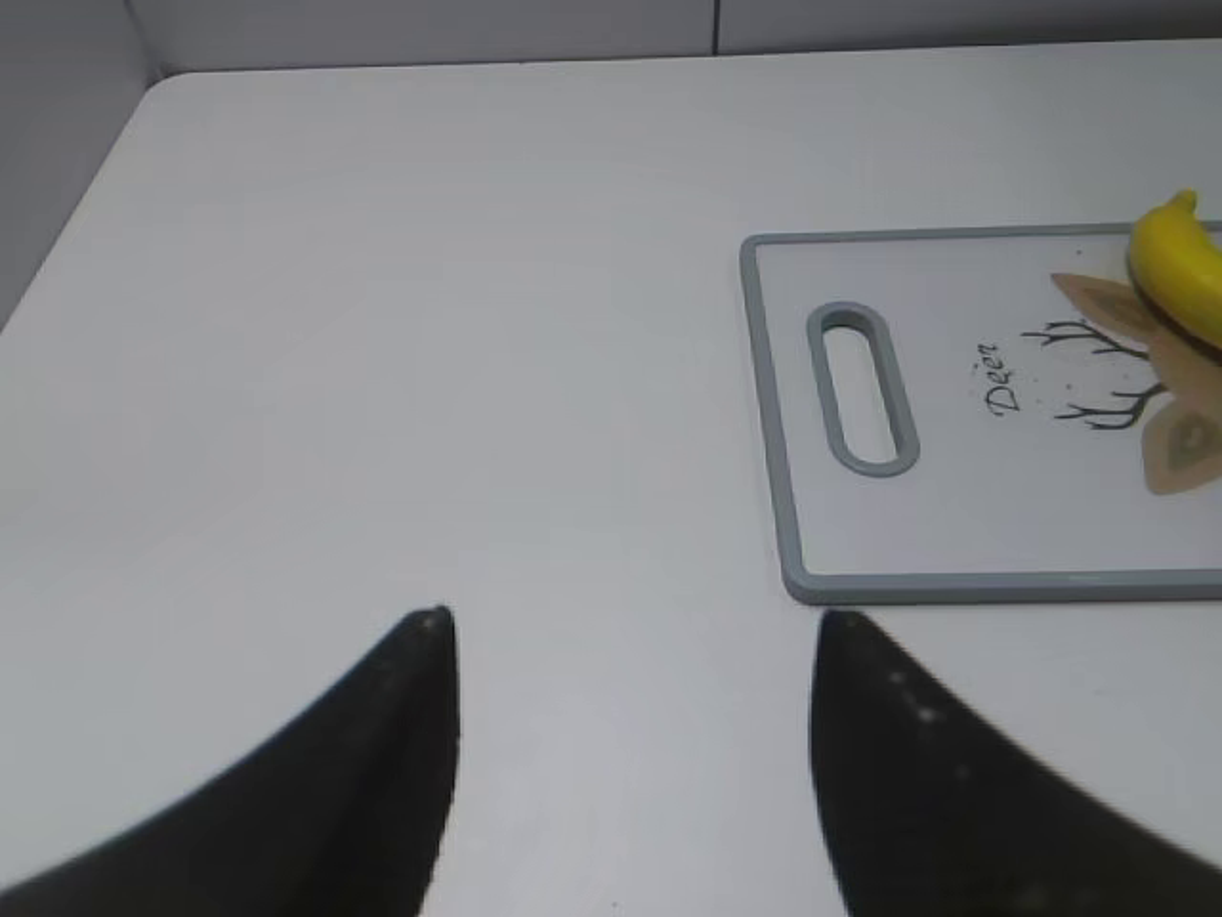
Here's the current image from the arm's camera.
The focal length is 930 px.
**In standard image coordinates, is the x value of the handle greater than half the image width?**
yes

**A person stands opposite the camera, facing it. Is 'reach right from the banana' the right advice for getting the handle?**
yes

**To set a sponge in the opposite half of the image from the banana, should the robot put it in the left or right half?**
left

